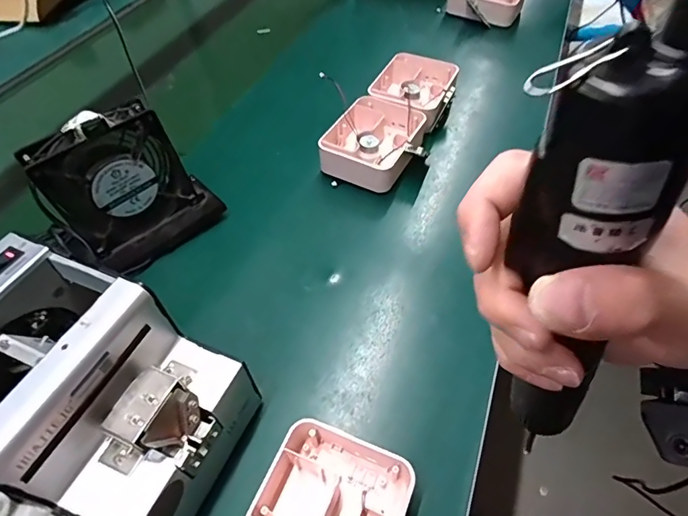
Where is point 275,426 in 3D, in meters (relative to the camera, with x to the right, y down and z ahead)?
(-0.057, 0.142, 0.378)

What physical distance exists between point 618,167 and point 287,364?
1.103 ft

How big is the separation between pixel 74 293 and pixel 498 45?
0.746 m

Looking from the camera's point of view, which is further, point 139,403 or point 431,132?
point 431,132

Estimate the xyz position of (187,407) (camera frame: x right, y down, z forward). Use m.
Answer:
(-0.103, 0.099, 0.300)

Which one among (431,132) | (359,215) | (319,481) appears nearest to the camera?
(319,481)

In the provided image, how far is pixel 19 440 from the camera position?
0.242 meters

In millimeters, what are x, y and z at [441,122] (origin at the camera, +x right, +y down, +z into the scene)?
(131, -182, 594)

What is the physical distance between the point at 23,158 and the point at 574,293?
1.489 feet

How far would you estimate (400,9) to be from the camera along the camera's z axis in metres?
0.839

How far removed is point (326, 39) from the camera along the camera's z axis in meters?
0.868

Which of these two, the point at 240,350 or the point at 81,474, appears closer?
the point at 81,474

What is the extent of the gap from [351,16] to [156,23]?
1.626 feet

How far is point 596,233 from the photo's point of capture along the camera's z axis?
12.7 cm

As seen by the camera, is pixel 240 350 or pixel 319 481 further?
pixel 240 350

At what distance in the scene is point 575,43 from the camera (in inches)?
37.16

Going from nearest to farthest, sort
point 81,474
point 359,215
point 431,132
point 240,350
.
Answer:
point 81,474 < point 240,350 < point 359,215 < point 431,132

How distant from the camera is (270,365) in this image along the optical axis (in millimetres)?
401

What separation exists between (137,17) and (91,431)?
104.3 cm

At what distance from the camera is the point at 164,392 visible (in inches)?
11.51

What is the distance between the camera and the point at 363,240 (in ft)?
1.625

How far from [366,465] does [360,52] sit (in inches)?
29.60

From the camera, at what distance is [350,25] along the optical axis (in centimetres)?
86.4
